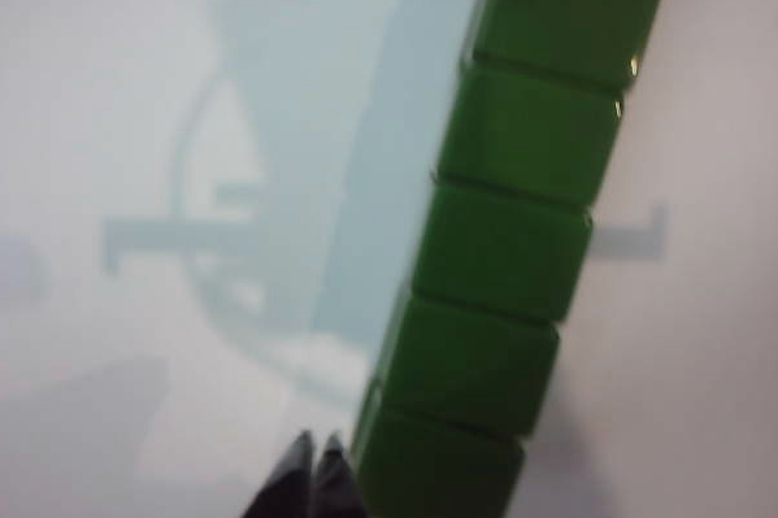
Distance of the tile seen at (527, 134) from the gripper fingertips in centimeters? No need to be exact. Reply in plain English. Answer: 10 centimetres away.
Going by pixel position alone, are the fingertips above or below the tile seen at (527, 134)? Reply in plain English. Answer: In the picture, the fingertips are below the tile seen at (527, 134).
